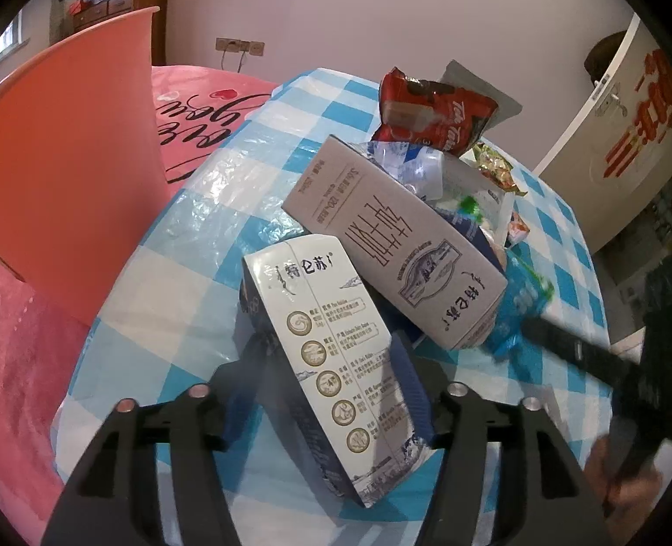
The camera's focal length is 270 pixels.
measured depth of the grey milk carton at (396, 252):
129 mm
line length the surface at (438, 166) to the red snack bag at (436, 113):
59 mm
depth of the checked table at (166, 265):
143 mm
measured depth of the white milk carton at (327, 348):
100 mm
